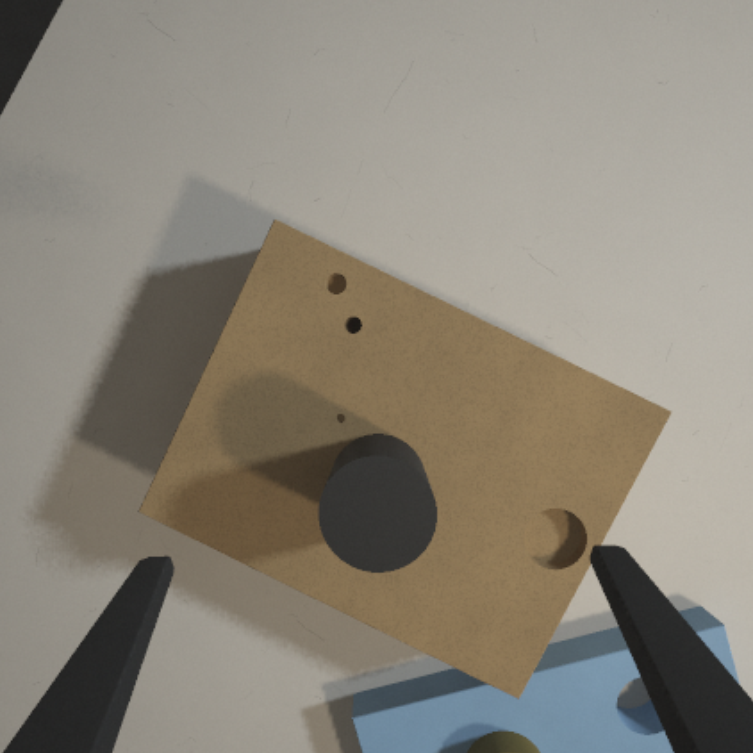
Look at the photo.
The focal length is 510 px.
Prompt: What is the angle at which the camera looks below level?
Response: 87 deg.

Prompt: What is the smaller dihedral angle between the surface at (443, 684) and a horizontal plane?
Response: 90 deg.

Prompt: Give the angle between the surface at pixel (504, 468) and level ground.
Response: 0 deg.

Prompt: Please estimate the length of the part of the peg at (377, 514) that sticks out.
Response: 2in.

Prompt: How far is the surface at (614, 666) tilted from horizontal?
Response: 0 deg.

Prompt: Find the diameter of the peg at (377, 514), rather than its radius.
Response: 2in.

